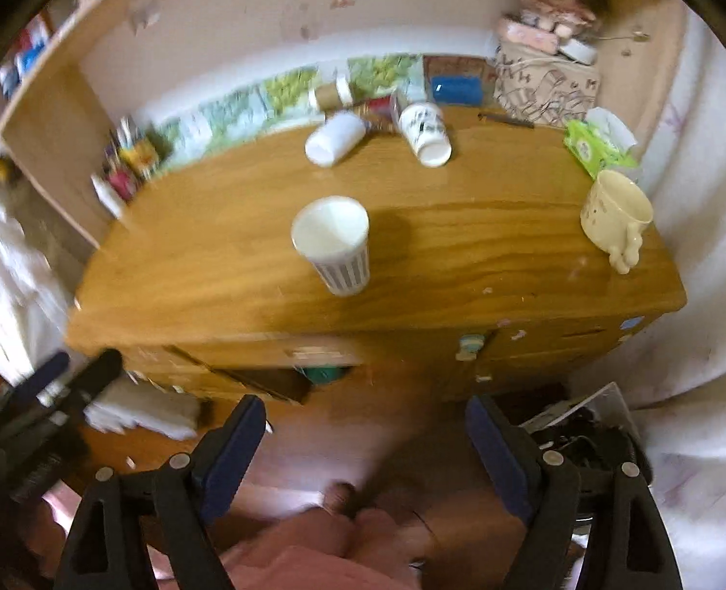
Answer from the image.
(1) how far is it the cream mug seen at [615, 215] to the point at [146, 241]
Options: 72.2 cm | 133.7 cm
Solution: 72.2 cm
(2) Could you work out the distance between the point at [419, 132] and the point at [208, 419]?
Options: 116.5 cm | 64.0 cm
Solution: 116.5 cm
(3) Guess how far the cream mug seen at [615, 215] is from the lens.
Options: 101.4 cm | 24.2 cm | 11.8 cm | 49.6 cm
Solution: 24.2 cm
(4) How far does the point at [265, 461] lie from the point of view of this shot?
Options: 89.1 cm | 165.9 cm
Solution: 89.1 cm
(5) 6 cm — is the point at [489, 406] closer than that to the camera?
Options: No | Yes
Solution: No
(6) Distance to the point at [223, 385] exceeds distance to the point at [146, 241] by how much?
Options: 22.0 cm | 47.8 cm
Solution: 22.0 cm
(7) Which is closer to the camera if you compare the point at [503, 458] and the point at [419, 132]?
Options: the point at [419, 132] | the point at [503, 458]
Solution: the point at [503, 458]
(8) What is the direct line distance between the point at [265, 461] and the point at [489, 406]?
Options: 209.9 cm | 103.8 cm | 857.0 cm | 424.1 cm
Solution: 103.8 cm
